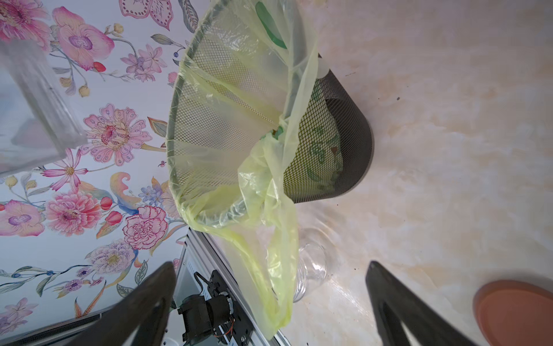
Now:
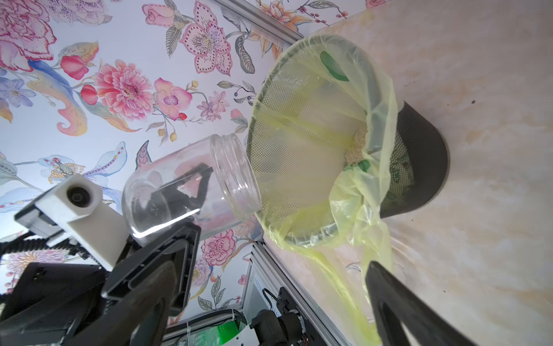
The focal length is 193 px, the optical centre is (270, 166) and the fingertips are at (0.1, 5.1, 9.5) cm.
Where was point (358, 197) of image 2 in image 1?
[267, 170]
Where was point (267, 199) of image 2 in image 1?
[189, 174]
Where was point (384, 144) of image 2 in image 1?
[295, 105]
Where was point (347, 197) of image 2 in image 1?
[256, 169]
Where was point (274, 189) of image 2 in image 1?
[199, 163]
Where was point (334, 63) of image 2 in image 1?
[271, 22]
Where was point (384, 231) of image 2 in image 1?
[291, 209]
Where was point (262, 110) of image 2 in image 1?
[192, 69]
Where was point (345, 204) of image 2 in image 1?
[254, 177]
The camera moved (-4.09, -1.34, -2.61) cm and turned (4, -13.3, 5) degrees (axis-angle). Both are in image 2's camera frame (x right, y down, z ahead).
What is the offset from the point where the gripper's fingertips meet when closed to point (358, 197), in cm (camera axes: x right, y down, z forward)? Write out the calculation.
Match in image 1: (267, 170)
Lens distortion: small
Corrected for the turn = (267, 170) rotated by (-4, 13.3, -5) degrees = (313, 182)
Shift in x = 313 − 358 = -45 px
Pixels from centre = 313 − 270 = 43 px
Depth = (focal length × move right − pixels from centre × move ahead) ÷ shift = (193 × (-4.09) − 43 × (-2.61)) ÷ (-45) = (-789.37 − (-112.23)) ÷ (-45) = -677.14 ÷ (-45) = 15.0 cm
Right of the camera = (x − centre x) × depth ÷ focal length = (358 − 270) × 15.0 ÷ 193 = 6.8 cm
Down from the camera = (y − centre y) × depth ÷ focal length = (197 − 166) × 15.0 ÷ 193 = 2.4 cm
From the fingertips = (right, down, depth) − fingertips = (6.8, 2.4, 15.0) − (0.1, 5.1, 9.5) = (6.7, -2.7, 5.5) cm
Between the fingers? no
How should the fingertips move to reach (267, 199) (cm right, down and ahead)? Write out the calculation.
Match in image 1: (189, 174)
Lens distortion: small
Corrected for the turn = (189, 174) rotated by (-4, 13.3, -5) degrees = (239, 191)
Shift in x = 239 − 267 = -28 px
Pixels from centre = 239 − 270 = -31 px
Depth = (focal length × move right − pixels from centre × move ahead) ÷ shift = (193 × (-4.09) − (-31) × (-2.61)) ÷ (-28) = (-789.37 − 80.91) ÷ (-28) = -870.28 ÷ (-28) = 31.1 cm
Right of the camera ≈ -0.5 cm
Down from the camera ≈ 5.0 cm
From the fingertips = (right, down, depth) − fingertips = (-0.5, 5.0, 31.1) − (0.1, 5.1, 9.5) = (-0.6, -0.1, 21.6) cm
Between the fingers? no
